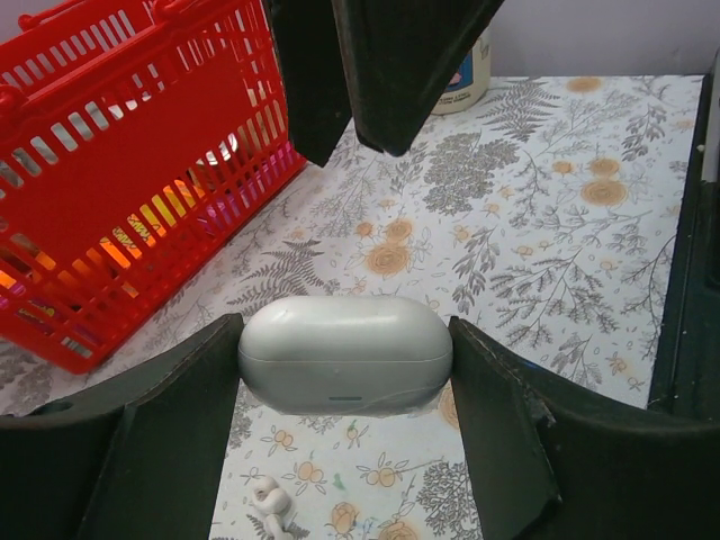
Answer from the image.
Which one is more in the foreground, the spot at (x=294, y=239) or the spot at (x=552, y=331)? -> The spot at (x=552, y=331)
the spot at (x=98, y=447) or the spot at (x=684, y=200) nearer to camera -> The spot at (x=98, y=447)
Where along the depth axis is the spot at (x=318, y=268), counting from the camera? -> 46.2 cm
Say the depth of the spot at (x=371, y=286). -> 42.5 cm
